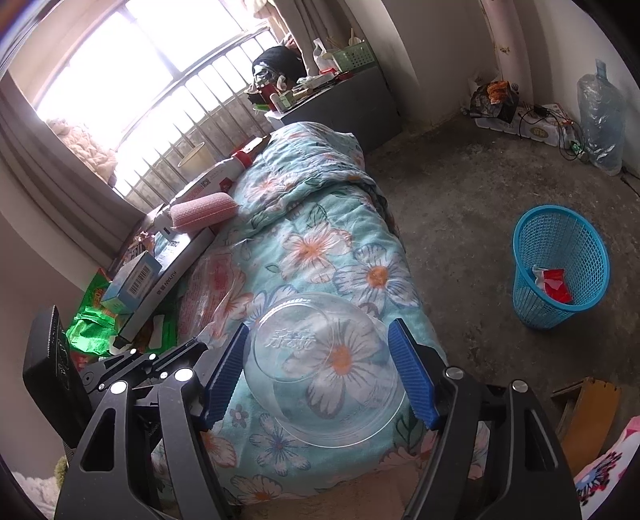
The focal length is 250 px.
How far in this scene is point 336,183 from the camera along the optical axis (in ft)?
0.865

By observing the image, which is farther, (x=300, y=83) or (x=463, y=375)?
(x=300, y=83)

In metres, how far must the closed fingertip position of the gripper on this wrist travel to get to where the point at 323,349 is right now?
0.017

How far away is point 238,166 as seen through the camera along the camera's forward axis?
38.4cm

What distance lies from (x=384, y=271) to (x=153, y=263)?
25.7 cm

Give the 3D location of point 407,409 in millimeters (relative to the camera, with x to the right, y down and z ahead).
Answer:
(49, 80, 112)

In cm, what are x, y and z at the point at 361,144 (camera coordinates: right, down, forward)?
(21.8, -60.3, 112.2)

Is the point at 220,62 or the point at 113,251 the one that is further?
the point at 220,62

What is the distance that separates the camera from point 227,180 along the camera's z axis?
37.3 cm

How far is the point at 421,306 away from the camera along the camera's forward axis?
156mm

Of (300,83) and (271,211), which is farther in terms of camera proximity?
(300,83)

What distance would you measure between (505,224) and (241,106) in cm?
223.8

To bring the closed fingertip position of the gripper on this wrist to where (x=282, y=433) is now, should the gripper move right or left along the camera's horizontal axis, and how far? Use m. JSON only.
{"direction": "left", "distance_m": 0.024}

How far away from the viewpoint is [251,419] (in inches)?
5.64

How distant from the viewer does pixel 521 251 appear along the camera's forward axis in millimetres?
433

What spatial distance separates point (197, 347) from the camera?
0.177 m

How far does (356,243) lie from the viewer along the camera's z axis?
0.200m

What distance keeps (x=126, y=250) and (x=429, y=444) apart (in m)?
1.479

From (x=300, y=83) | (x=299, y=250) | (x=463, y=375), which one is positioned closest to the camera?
(x=463, y=375)

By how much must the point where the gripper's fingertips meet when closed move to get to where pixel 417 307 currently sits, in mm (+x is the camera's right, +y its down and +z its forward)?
(65, -8, 23)

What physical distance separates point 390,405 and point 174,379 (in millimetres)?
98

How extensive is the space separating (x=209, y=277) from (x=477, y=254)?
693 millimetres

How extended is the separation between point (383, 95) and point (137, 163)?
2.225m

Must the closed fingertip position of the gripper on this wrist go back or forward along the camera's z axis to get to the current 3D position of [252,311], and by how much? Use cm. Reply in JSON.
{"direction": "forward", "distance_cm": 8.0}

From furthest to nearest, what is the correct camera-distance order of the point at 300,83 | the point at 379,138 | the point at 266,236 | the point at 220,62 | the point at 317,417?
the point at 220,62, the point at 379,138, the point at 300,83, the point at 266,236, the point at 317,417

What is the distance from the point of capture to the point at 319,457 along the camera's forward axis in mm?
117

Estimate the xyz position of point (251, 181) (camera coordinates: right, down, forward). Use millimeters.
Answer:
(-97, -121, 337)
